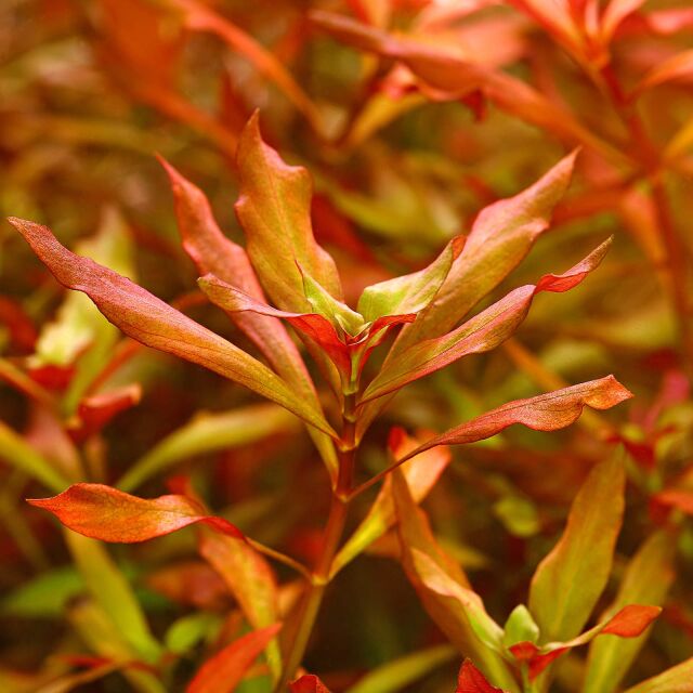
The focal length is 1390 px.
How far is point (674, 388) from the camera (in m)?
0.250
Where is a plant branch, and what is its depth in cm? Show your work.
Location: (326, 548)
Edge pixels: (285, 689), (354, 394)
Apparent size = sqrt((354 - 285)^2 + (689 - 394)^2) = 303 px
Real size ≈ 4.1 cm
Distance from the camera = focal length * real size / apparent size = 1390 * 4.1 / 303 = 18.8 cm
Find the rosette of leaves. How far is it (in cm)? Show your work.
Location: (337, 354)
Edge pixels: (42, 506), (605, 246)
Apparent size = sqrt((605 - 42)^2 + (506 - 246)^2) = 620 px
Real size ≈ 8.2 cm
Distance from the camera = focal length * real size / apparent size = 1390 * 8.2 / 620 = 18.4 cm
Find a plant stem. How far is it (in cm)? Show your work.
Location: (659, 209)
Edge pixels: (607, 66), (692, 367)
Apparent size = sqrt((692 - 607)^2 + (367 - 66)^2) = 313 px
Real size ≈ 5.6 cm
Distance from the camera = focal length * real size / apparent size = 1390 * 5.6 / 313 = 24.9 cm
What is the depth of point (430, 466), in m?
0.200
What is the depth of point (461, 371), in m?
0.288
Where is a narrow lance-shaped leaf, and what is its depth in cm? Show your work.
Location: (162, 323)
Edge pixels: (13, 222), (331, 430)
Apparent size = sqrt((331 - 13)^2 + (430 - 222)^2) = 380 px
Real size ≈ 4.8 cm
Distance from the camera = focal length * real size / apparent size = 1390 * 4.8 / 380 = 17.6 cm
